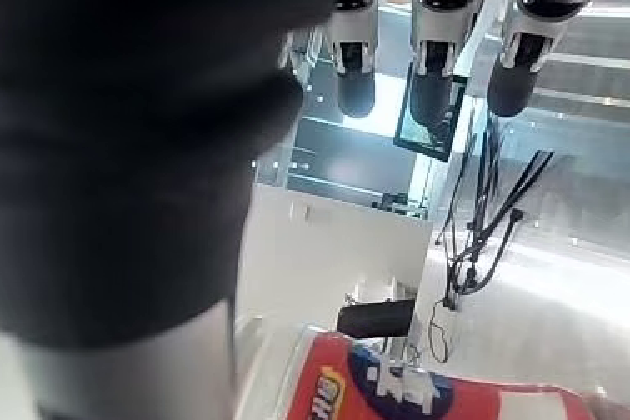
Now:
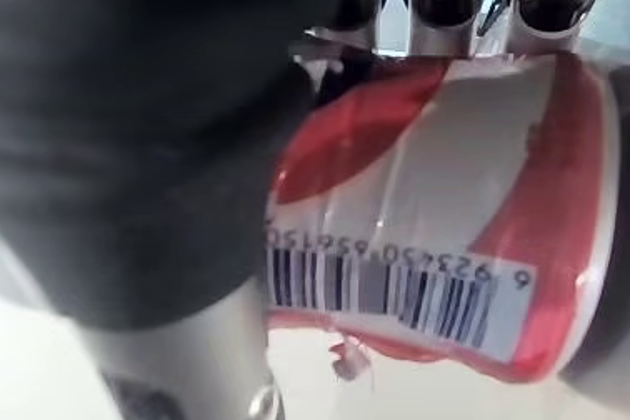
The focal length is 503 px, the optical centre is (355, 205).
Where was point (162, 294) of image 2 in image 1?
on the gripper
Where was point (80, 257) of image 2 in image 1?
on the gripper
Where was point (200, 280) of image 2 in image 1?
on the gripper
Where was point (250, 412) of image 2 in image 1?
on the gripper
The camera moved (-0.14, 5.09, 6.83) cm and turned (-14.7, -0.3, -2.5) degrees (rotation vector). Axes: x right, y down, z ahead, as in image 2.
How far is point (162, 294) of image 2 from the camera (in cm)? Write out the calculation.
Same point in image 1: it moves with the camera, so can't triangulate
Depth ≈ 7.0 cm
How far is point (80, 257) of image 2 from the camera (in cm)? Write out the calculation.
Same point in image 1: it moves with the camera, so can't triangulate
Depth ≈ 6.4 cm
